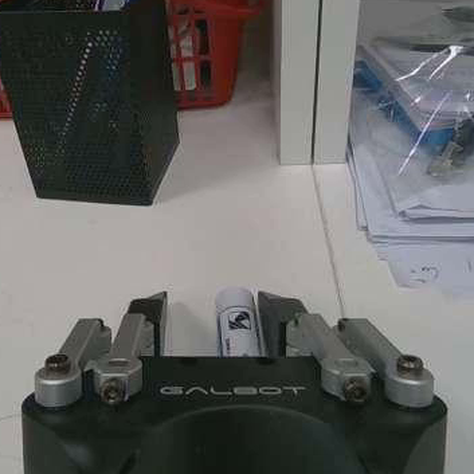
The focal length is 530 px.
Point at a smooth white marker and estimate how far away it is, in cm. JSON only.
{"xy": [234, 322], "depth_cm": 20.5}
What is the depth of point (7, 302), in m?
0.245
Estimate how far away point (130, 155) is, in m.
0.280
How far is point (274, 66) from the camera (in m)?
0.333
